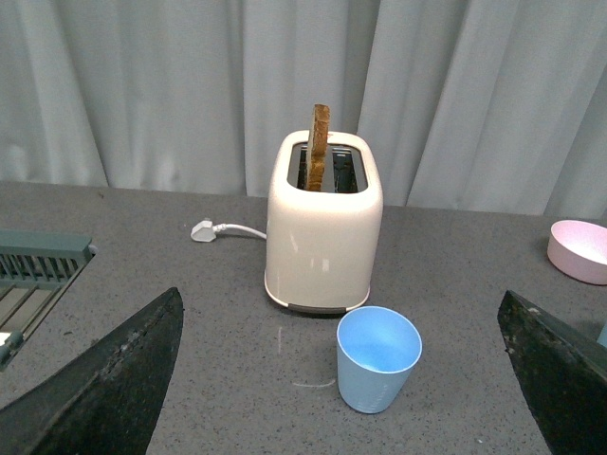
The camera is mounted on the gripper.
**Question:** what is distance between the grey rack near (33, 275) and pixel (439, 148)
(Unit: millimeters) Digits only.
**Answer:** 688

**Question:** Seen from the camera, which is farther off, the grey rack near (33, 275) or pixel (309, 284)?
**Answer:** grey rack near (33, 275)

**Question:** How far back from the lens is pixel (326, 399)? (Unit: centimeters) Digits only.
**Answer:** 38.4

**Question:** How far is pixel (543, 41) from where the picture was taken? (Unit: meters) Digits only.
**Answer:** 0.555

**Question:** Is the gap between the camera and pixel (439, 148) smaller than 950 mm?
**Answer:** Yes.

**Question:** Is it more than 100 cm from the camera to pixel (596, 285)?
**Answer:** No.

